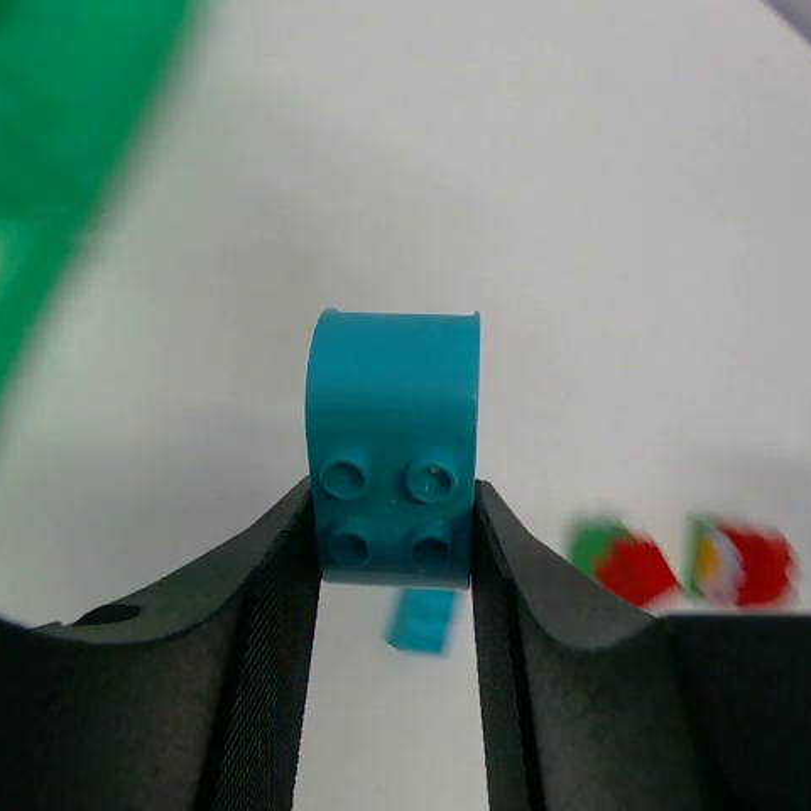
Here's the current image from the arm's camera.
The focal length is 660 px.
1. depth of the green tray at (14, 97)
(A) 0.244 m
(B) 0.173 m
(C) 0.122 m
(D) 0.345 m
A
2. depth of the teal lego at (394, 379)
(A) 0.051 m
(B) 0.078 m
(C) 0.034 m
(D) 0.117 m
D
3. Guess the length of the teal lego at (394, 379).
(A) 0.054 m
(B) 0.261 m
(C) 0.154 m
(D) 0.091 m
A
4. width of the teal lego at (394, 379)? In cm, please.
3.0 cm
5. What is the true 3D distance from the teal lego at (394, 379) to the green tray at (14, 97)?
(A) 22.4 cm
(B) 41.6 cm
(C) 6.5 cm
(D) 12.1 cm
A
